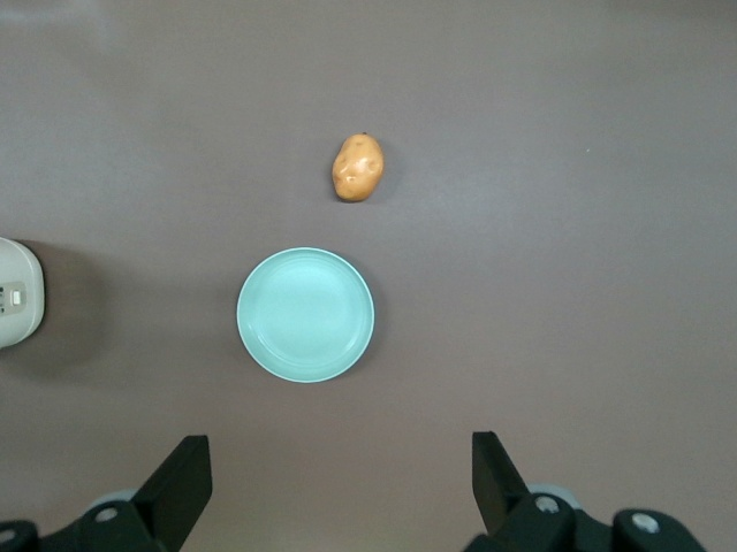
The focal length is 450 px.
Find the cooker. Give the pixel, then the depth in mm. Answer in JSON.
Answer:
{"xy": [14, 293], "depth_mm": 591}

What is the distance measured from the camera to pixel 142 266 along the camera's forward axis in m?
0.66

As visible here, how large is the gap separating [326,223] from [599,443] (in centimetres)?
54.2

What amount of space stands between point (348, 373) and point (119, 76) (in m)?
0.55

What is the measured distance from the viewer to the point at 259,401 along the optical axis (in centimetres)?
67.9

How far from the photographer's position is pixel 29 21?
625mm

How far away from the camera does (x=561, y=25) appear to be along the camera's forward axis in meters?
0.63

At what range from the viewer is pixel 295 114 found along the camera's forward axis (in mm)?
638

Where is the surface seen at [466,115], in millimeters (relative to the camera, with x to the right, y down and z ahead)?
(135, -233, 638)

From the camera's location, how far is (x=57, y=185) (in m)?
0.65

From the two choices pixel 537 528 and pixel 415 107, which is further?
pixel 415 107

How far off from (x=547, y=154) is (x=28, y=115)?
2.480 feet

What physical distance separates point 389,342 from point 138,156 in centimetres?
45.9

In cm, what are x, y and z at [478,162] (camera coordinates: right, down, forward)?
(15.2, -16.7, 64.4)

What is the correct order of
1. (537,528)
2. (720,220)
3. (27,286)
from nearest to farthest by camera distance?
1. (537,528)
2. (27,286)
3. (720,220)

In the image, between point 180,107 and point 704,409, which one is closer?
point 180,107

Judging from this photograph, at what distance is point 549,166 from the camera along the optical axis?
0.65m

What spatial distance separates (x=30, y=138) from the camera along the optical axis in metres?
0.64
